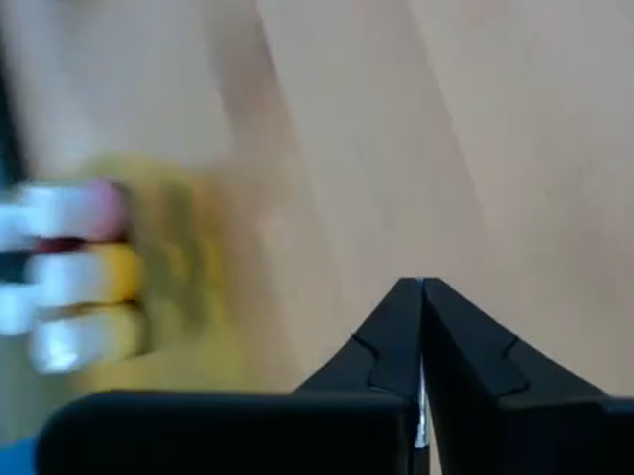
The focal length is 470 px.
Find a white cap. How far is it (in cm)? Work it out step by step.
Pixel: (67, 275)
Edges: (65, 254), (68, 305)
Span in pixels = sqrt((68 - 65)**2 + (305 - 254)**2) = 51 px
Actual span ~ 2.5 cm
Distance from the camera = focal length * actual span / span in pixels = 470 * 2.5 / 51 = 23.0 cm
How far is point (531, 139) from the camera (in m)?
0.21
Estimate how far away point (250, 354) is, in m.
0.30
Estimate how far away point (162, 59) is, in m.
0.32
